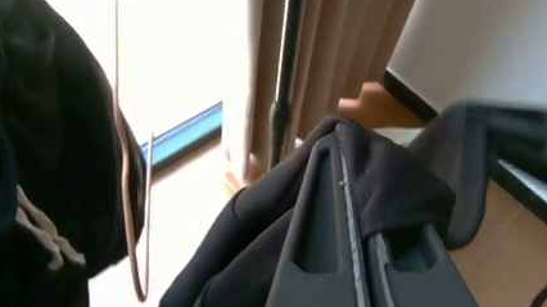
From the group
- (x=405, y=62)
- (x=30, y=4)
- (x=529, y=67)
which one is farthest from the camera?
(x=405, y=62)

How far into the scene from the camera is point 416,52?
5.524 feet

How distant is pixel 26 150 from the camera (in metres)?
0.419

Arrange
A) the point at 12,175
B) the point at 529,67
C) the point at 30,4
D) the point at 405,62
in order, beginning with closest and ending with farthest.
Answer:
the point at 12,175, the point at 30,4, the point at 529,67, the point at 405,62

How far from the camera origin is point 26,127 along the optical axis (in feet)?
1.363

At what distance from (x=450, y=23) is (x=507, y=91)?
329 mm

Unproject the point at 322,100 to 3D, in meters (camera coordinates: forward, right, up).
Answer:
(1.333, 0.161, 0.168)

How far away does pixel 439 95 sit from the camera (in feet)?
5.506

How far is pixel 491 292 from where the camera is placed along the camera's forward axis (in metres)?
1.368

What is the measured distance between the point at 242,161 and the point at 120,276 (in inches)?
20.91

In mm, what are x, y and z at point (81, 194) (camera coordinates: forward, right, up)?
(526, -230, -50)

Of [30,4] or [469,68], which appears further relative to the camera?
[469,68]

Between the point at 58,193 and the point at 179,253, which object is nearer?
the point at 58,193

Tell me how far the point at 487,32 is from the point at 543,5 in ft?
0.700

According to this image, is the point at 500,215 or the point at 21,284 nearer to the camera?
the point at 21,284

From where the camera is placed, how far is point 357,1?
106.6 cm

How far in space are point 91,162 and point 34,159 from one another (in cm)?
10.7

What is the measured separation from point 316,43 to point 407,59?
2.491 feet

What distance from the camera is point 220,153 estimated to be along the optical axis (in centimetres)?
167.8

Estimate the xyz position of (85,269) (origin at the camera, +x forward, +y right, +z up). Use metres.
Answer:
(0.538, -0.232, -0.145)

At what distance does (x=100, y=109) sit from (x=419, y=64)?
1.453 m

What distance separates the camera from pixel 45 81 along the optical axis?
0.445 metres

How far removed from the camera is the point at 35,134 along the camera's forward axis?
1.408ft
